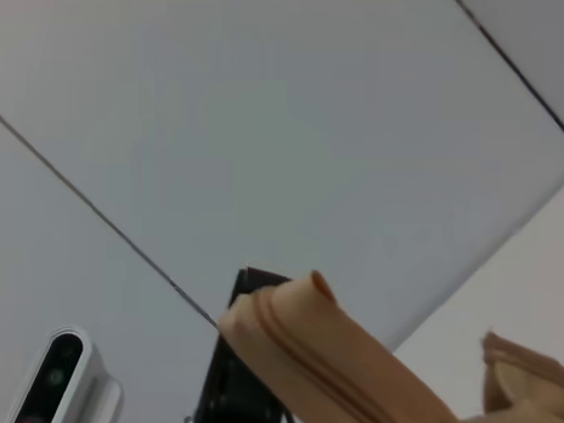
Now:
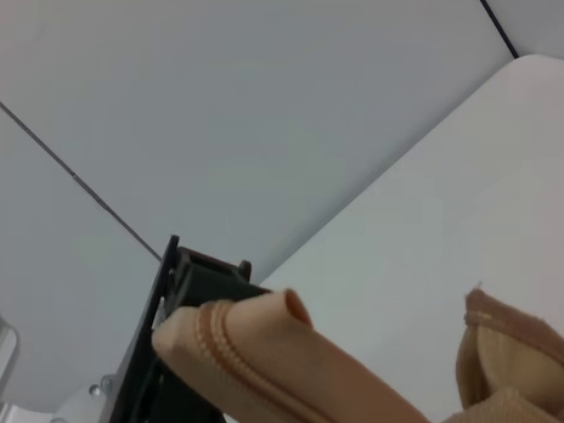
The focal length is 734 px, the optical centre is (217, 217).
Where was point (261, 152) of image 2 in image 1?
[344, 264]
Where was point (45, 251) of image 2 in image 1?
[145, 368]
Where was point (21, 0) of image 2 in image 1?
[120, 143]
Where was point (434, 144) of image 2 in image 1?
[516, 247]
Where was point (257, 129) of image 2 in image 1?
[338, 243]
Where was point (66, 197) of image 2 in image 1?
[163, 316]
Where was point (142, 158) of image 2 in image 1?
[232, 276]
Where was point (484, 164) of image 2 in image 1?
out of view
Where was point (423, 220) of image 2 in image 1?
[511, 319]
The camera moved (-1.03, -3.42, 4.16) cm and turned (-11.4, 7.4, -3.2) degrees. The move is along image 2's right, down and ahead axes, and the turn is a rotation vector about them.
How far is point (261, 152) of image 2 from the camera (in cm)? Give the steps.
Same point in image 1: (344, 264)
Lens distortion: small
With the camera's turn undone = (344, 264) rotated by (11.4, -7.4, 3.2) degrees = (250, 122)
Disparity in y = 122 − 152 = -30 px
Pixels from centre = 122 − 217 = -95 px
Depth = (focal length × move down − pixels from centre × move ahead) ÷ disparity = (734 × (-3.42) − (-95) × 4.16) ÷ (-30) = (-2510.28 − (-395.2)) ÷ (-30) = -2115.08 ÷ (-30) = 70.5 cm
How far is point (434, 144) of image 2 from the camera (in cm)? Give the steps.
Same point in image 1: (516, 247)
Lens distortion: small
With the camera's turn undone = (516, 247) rotated by (11.4, -7.4, 3.2) degrees = (414, 115)
Disparity in y = 115 − 144 = -29 px
Pixels from centre = 115 − 217 = -102 px
Depth = (focal length × move down − pixels from centre × move ahead) ÷ disparity = (734 × (-3.42) − (-102) × 4.16) ÷ (-29) = (-2510.28 − (-424.32)) ÷ (-29) = -2085.96 ÷ (-29) = 71.9 cm
